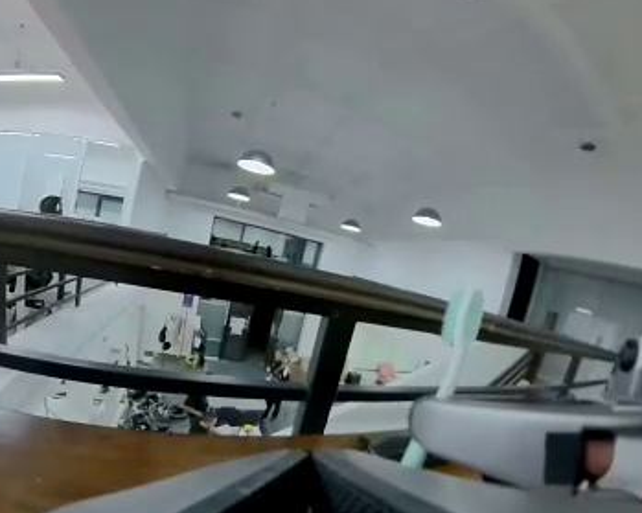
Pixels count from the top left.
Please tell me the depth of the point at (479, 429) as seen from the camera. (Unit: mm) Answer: Estimated at 89 millimeters.
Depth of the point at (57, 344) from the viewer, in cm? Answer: It's roughly 152.2 centimeters from the lens.
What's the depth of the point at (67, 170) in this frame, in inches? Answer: About 133.4 inches from the camera.
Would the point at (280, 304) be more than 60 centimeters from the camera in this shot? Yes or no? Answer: no
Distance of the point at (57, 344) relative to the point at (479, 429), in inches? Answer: Looks like 100.8 inches.
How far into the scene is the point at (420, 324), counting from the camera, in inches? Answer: 21.9 inches.
